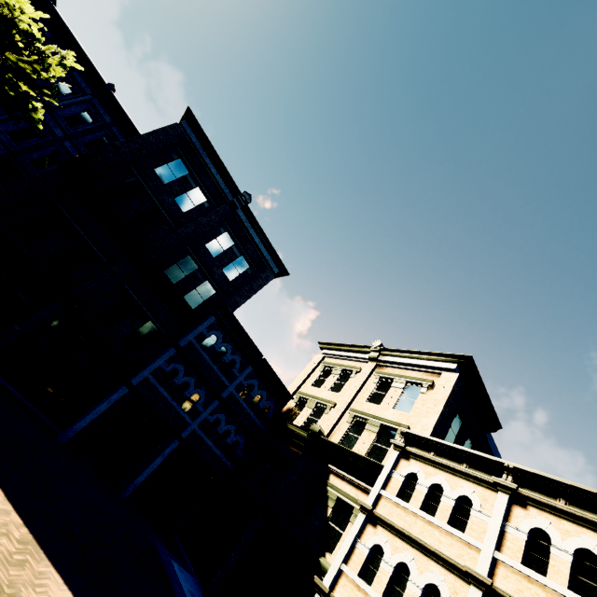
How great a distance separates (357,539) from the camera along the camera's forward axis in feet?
35.4

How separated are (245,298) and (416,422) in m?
12.1

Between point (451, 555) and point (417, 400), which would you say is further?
point (417, 400)

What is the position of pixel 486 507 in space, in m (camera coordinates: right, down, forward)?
(6.09, 6.79, 9.67)

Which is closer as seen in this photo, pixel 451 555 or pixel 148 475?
pixel 451 555

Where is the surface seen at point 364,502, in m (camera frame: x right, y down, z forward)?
(2.52, 7.83, 11.46)

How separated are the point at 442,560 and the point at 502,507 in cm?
245

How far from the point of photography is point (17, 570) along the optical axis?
5.71 meters

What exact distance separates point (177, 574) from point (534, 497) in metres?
13.4

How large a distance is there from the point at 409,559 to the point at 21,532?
1063cm

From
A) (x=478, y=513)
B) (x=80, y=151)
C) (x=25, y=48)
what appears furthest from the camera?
(x=80, y=151)

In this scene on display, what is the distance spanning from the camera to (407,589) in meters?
9.01

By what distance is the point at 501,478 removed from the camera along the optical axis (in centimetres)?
987

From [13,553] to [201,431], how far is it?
11.2 m

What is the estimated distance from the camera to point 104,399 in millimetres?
14469

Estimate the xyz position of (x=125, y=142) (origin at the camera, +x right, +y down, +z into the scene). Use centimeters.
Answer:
(-915, -826, 1578)

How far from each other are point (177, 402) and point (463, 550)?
13.8 meters

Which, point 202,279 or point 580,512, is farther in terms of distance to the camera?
point 202,279

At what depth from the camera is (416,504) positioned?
10.8 meters

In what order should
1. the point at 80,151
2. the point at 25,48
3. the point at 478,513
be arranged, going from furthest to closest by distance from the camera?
the point at 80,151
the point at 25,48
the point at 478,513

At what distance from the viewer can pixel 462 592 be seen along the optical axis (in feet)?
27.4

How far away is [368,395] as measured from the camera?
694 inches

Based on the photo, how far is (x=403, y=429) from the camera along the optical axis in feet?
43.3
